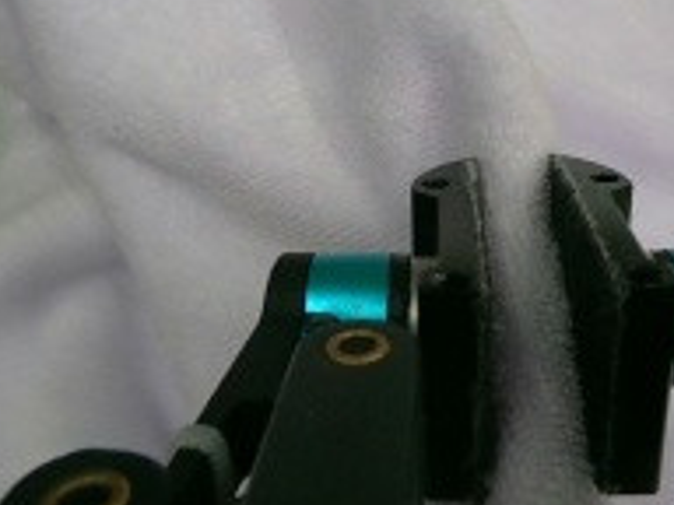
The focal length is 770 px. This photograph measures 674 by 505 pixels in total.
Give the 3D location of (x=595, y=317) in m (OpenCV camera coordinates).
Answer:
(0.029, 0.007, 0.084)

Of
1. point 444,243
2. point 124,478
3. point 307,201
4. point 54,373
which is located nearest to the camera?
point 124,478

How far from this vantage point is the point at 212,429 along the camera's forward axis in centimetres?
6.8

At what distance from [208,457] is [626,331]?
43 mm

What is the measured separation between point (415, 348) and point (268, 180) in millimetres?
108

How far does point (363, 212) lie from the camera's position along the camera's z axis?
0.166m

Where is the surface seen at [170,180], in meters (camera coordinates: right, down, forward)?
(-0.038, -0.017, 0.181)

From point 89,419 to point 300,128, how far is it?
0.086 m

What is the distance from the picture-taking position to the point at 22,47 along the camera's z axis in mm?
196

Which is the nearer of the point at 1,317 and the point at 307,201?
the point at 307,201

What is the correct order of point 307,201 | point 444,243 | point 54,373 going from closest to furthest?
point 444,243 → point 307,201 → point 54,373

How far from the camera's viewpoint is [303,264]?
0.088m

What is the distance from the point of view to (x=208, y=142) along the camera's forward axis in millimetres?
178

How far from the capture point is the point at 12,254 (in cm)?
20.4

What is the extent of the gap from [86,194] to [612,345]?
0.516 feet

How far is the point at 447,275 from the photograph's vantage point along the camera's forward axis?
0.268ft

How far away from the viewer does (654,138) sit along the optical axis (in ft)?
0.753

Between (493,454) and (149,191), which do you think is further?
(149,191)

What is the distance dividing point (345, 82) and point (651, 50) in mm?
136

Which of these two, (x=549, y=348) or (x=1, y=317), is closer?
(x=549, y=348)

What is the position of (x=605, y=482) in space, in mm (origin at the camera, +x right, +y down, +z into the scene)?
(30, 26, 84)

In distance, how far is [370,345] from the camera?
0.238 ft

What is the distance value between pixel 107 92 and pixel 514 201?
0.108m
